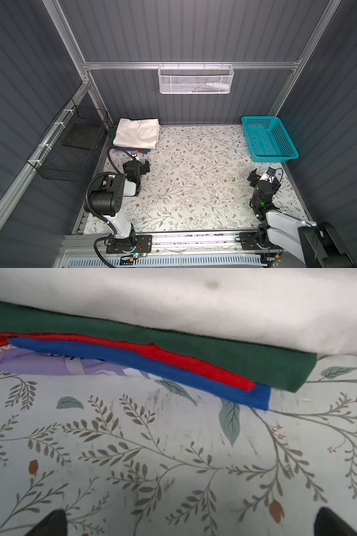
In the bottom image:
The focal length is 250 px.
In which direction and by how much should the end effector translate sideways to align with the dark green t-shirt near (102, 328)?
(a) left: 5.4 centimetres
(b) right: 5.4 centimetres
a
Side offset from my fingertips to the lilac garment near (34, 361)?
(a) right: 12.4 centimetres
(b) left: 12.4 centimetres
b
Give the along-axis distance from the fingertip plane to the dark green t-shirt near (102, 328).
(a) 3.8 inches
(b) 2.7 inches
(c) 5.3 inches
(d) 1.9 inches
a
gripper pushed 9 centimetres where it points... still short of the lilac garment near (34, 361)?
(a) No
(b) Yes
b
